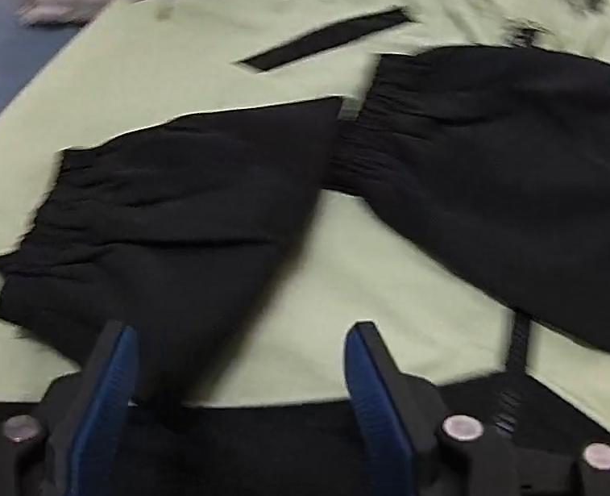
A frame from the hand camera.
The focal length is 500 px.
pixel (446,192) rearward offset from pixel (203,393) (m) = 0.048
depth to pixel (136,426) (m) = 0.175
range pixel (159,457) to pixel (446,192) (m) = 0.173
